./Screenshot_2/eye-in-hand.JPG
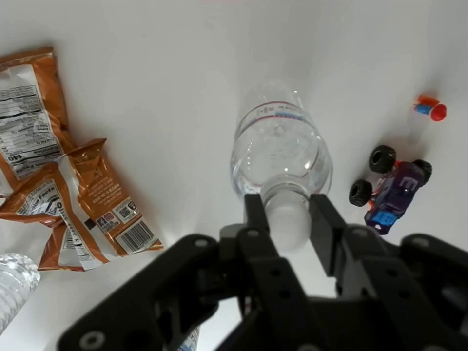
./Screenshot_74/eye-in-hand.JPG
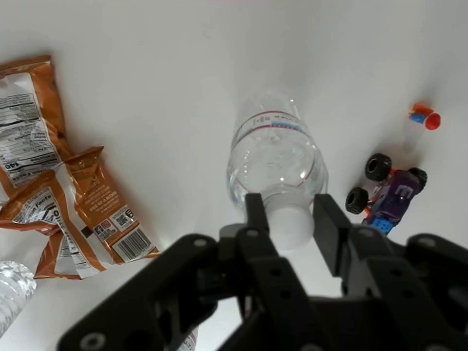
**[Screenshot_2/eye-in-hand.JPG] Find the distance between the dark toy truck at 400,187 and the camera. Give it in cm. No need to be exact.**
The range from the camera to the dark toy truck at 400,187 is 33 centimeters.

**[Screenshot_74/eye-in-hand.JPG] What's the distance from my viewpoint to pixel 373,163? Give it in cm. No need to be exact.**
Seen from the camera, pixel 373,163 lies at a depth of 35 centimeters.

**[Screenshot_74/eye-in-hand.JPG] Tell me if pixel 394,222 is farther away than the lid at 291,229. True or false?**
True

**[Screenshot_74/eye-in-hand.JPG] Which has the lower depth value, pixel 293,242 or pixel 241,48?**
Comparing pixel 293,242 with pixel 241,48, the nearer to the camera is pixel 293,242.

